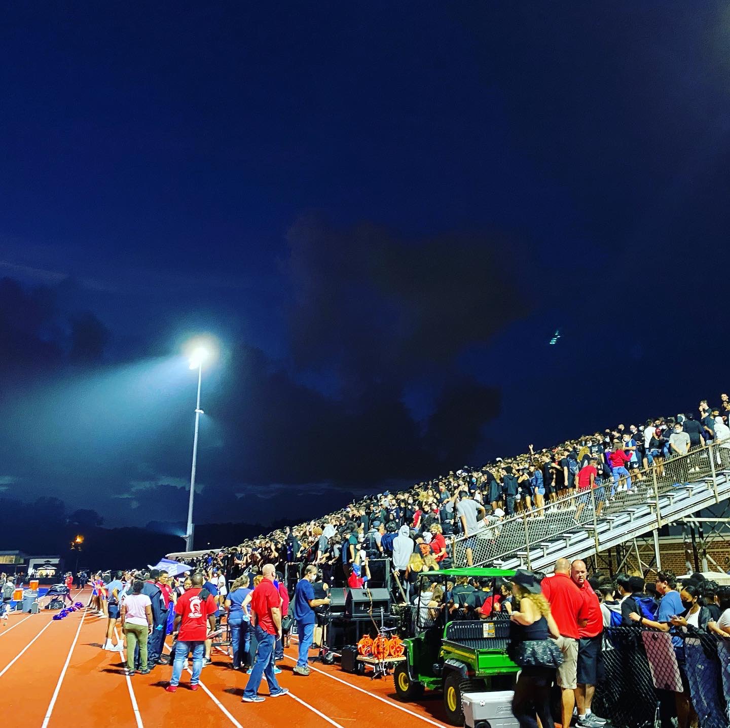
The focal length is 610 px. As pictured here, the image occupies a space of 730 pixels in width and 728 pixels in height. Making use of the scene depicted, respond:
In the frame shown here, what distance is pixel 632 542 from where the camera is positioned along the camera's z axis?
17453 millimetres

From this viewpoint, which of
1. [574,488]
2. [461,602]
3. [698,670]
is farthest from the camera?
[574,488]

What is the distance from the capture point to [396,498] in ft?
99.4

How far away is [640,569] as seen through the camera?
57.1 ft

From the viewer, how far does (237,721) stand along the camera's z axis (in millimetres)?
8031

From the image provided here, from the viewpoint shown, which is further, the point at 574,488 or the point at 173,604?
the point at 574,488

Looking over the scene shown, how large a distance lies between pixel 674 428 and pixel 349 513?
724 inches

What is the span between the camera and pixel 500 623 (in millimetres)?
8273

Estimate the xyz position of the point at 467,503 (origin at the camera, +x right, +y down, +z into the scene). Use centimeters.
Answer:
(289, 391, 1717)

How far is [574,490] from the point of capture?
696 inches

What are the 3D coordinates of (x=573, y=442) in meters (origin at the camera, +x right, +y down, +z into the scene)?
(10.60, 3.99, 31.11)

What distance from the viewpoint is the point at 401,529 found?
16.2 meters

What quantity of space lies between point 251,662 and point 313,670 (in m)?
1.22

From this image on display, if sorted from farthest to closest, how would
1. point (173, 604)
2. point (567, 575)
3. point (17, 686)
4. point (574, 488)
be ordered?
point (574, 488) → point (173, 604) → point (17, 686) → point (567, 575)

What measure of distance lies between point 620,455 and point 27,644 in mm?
17866

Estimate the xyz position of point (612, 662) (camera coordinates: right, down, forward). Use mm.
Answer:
(2991, 3616, 7391)

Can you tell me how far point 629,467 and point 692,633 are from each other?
1288 cm

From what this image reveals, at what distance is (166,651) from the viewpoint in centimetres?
1482

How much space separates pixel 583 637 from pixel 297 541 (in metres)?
17.0

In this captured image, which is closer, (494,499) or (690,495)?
(690,495)

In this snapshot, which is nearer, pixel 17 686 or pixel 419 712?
pixel 419 712

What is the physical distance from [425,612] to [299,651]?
333cm

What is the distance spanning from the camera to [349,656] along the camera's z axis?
11742 millimetres
